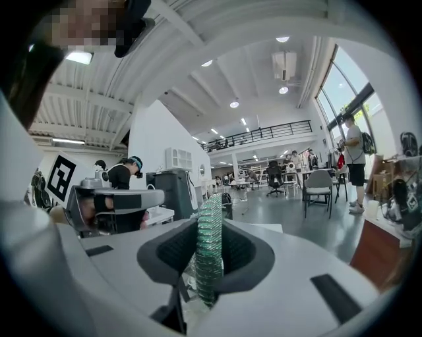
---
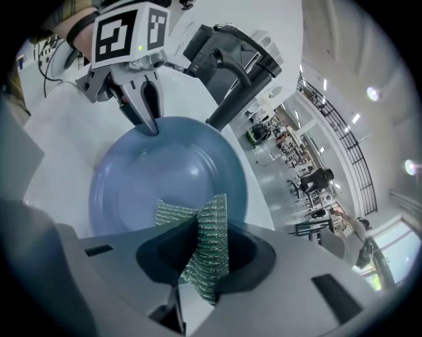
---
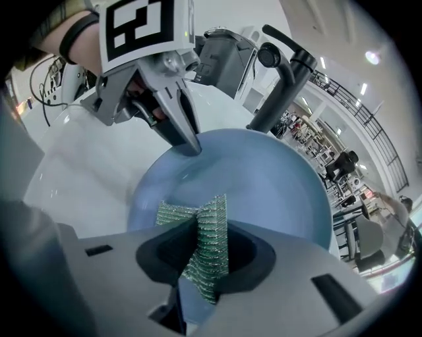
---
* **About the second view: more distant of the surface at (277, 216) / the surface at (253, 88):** the surface at (277, 216)
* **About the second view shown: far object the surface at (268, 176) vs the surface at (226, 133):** the surface at (268, 176)
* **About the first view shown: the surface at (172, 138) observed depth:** 3.14 m
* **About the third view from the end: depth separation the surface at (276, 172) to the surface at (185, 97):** 2.04 m
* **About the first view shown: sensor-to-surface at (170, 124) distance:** 3.12 m
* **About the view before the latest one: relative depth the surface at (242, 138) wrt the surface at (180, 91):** 1.36 m
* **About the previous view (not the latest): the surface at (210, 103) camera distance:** 0.27 m
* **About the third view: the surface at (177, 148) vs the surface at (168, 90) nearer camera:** the surface at (168, 90)
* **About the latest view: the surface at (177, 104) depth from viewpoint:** 0.09 m
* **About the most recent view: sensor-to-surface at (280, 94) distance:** 0.11 m
